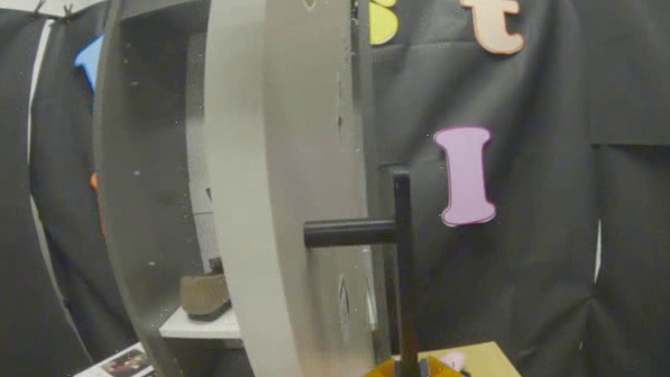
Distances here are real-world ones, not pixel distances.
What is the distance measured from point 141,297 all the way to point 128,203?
15.7 centimetres

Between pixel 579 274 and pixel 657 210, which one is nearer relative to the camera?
pixel 657 210

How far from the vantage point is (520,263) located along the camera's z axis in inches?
39.42

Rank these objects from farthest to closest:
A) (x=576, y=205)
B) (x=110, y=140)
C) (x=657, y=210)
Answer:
1. (x=576, y=205)
2. (x=657, y=210)
3. (x=110, y=140)

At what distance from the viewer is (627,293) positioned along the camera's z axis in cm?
79.4

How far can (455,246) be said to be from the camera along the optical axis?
3.344 feet

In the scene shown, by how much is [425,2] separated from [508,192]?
0.750 metres

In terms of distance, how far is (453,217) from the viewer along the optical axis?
39.53 inches

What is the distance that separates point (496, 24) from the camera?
971mm

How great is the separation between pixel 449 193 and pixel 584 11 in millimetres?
894

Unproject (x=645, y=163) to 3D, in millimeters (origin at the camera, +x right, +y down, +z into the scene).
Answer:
(851, -108, 730)

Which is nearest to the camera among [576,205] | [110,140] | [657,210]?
[110,140]

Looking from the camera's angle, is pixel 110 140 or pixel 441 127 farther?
pixel 441 127

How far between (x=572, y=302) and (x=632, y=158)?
599mm

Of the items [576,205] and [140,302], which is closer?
[140,302]

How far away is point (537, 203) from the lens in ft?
3.235

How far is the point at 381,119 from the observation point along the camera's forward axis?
1.021 m

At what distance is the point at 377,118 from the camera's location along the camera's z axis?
102.8 cm

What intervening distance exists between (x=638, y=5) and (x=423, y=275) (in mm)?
1172

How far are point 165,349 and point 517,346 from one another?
1102mm

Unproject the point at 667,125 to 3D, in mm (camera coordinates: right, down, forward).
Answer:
(834, -223, 622)

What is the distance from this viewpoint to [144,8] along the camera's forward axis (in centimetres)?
42.2

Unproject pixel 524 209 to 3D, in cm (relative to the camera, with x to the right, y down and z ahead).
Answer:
(57.3, 6.5, 99.3)
